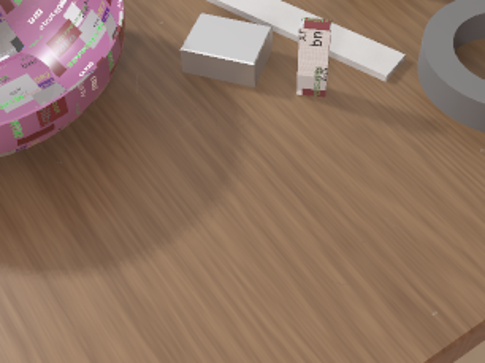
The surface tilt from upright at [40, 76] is 90 deg.
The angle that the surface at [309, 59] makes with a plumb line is 0 deg.
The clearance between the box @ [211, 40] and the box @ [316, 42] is 27 millimetres.
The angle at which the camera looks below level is 51 deg.
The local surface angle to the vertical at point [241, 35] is 90 deg.
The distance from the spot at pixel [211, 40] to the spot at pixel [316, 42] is 80 millimetres.
